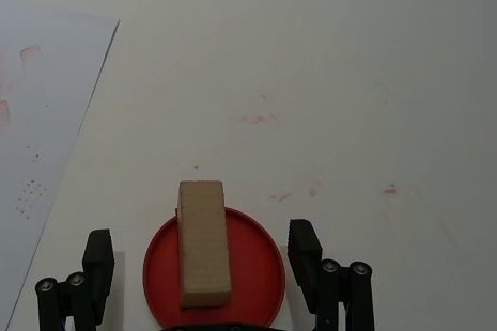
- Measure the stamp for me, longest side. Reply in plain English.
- Roughly 5.5 centimetres.
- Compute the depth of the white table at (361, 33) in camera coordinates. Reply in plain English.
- Roughly 28.0 centimetres.
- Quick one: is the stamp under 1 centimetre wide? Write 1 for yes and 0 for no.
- 0
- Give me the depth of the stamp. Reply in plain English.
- Around 18.3 centimetres.
